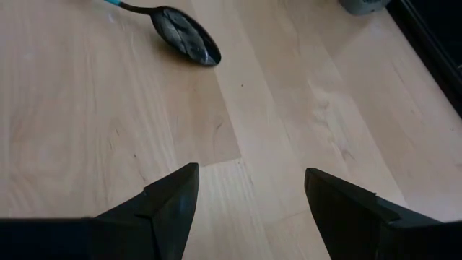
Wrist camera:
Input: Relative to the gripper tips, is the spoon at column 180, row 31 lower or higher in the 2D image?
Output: In the 2D image, the spoon at column 180, row 31 appears higher than the gripper tips.
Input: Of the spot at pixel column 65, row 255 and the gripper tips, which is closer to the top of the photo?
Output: The gripper tips are closer to the top edge than the spot at pixel column 65, row 255.
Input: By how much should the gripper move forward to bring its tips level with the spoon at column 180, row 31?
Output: The fingertips would come level with the spoon at column 180, row 31 after a forward move of 11.1 cm.
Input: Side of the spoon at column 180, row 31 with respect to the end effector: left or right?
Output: To grasp the spoon at column 180, row 31, the jaws have to slide left.
